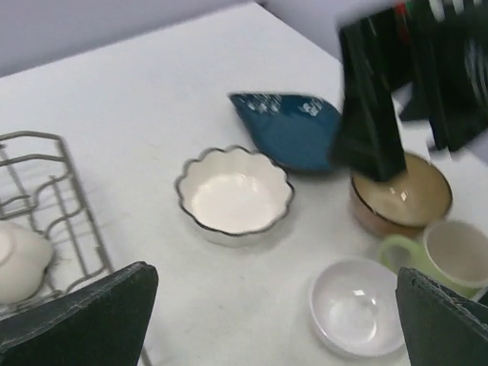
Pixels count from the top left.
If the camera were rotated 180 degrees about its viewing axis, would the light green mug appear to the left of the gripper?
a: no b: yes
b: yes
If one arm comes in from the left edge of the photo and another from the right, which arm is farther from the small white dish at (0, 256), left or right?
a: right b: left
a: right
